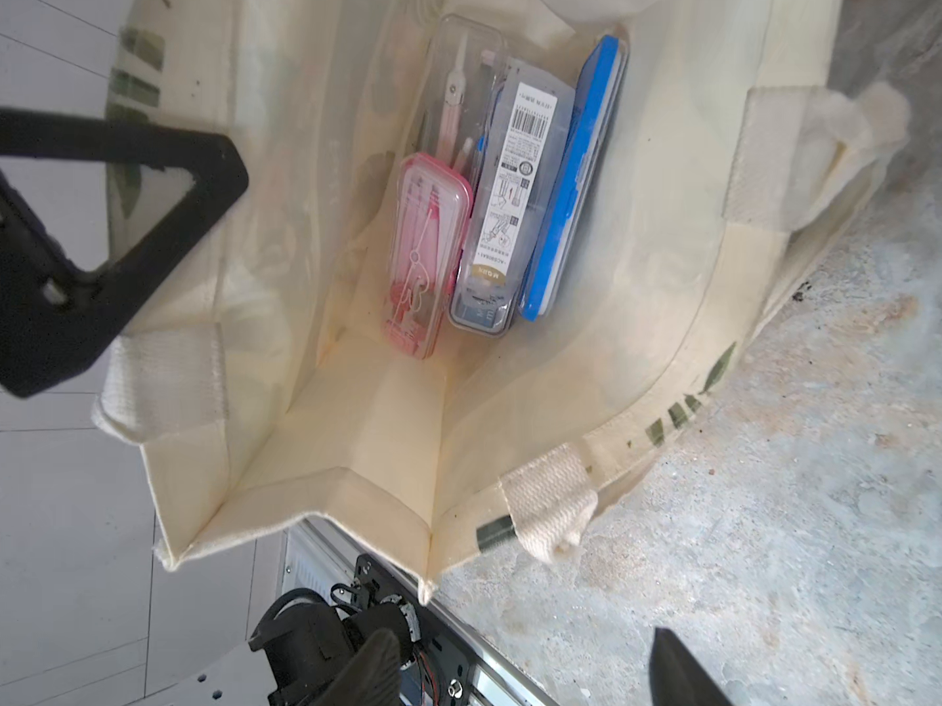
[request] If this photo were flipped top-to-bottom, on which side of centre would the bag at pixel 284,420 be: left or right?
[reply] left
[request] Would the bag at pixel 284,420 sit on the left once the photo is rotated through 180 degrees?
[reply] no
